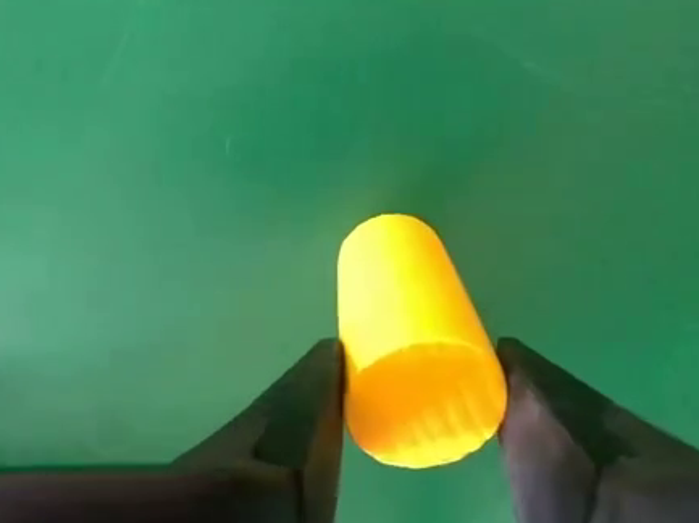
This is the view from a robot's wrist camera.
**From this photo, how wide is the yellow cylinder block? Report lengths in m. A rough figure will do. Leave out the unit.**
0.03

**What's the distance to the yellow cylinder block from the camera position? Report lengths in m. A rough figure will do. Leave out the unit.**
0.09

